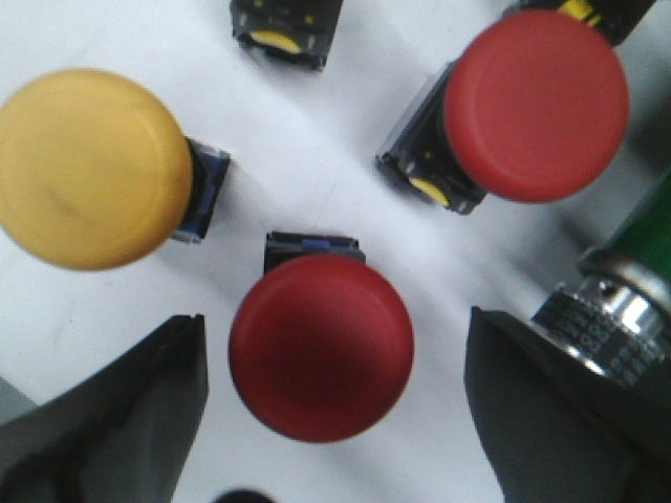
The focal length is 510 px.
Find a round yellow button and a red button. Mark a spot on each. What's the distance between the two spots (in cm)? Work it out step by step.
Round yellow button: at (96, 175), depth ≈ 9.7 cm
Red button: at (320, 350), depth ≈ 10.3 cm
Difference in the image plane ≈ 5.4 cm
Depth difference = 10.3 - 9.7 = 0.6 cm
Total distance = √(difference in the image plane² + depth difference²) = √(5.4² + 0.6²) = 5.4 cm
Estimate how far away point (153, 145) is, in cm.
9.8
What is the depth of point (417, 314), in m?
0.184
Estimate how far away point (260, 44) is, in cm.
15.0
